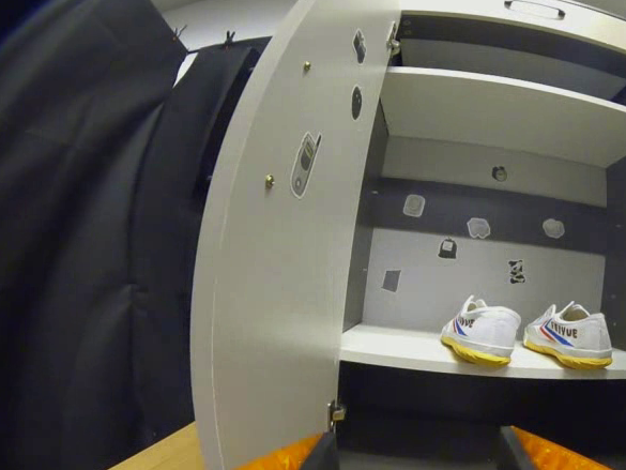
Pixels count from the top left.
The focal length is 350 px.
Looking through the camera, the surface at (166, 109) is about 1.001 m away.
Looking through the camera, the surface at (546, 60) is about 0.474 m away.
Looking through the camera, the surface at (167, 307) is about 0.920 m away.
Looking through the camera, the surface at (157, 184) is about 0.947 m away.
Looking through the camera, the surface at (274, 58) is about 0.188 m away.
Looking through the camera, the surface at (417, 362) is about 0.348 m away.
